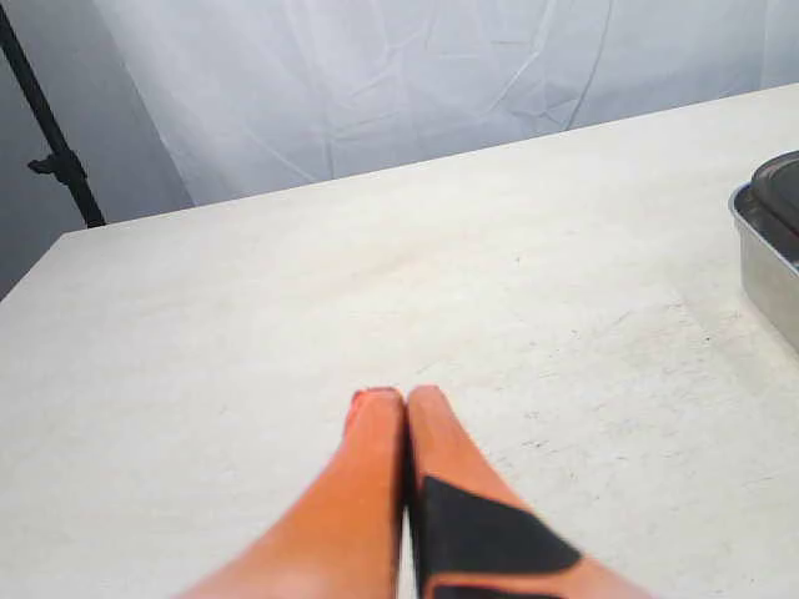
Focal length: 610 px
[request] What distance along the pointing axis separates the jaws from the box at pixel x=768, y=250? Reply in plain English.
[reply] The gripper's remaining advance to be level with the box at pixel x=768, y=250 is 22.1 centimeters.
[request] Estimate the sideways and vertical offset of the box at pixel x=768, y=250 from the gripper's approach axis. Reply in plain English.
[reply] The alignment correction needed for the box at pixel x=768, y=250 in the gripper frame is 20.0 centimeters right and 3.6 centimeters down.
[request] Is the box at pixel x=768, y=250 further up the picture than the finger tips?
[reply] Yes.
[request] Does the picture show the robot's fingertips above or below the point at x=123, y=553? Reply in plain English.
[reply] The robot's fingertips appear above the point at x=123, y=553 in the picture.
